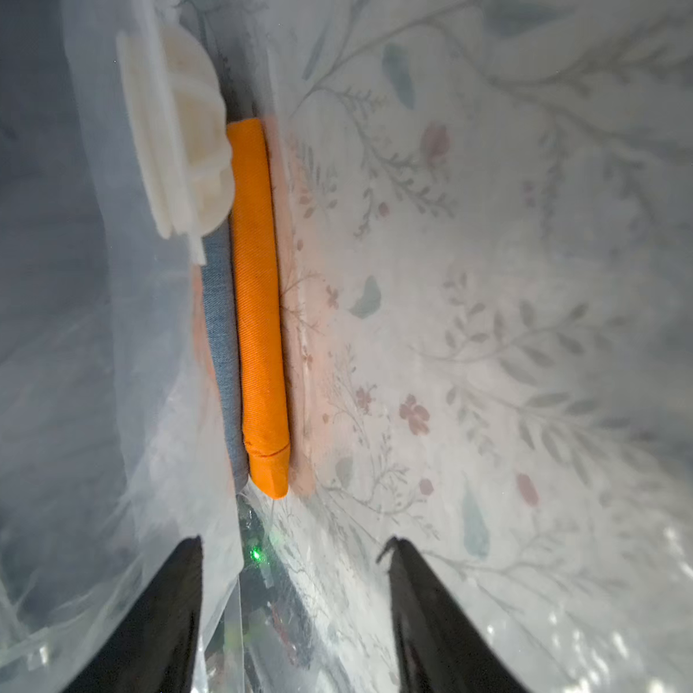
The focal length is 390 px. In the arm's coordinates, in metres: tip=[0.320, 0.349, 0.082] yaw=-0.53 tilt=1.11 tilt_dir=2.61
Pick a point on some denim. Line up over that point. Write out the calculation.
Denim: pixel (218, 280)
Spot straight below the gripper: (494, 467)
Error right in the picture ≈ -0.160 m
Error up in the picture ≈ 0.015 m
Picture right, in the arm's axes = (cos(yaw), sin(yaw)) = (cos(-0.53), sin(-0.53)) = (0.863, -0.506)
Picture up, in the arm's axes = (-sin(yaw), cos(yaw)) = (0.506, 0.863)
Move = error right * picture right + error up * picture up = -0.160 * (0.863, -0.506) + 0.015 * (0.506, 0.863) = (-0.130, 0.094) m
New position = tip + move = (0.320, 0.349) + (-0.130, 0.094) = (0.190, 0.443) m
Distance to move = sqrt((-0.130)^2 + 0.094^2) = 0.160 m
Lined up already (within 0.02 m)? 0.160 >= 0.02, so no
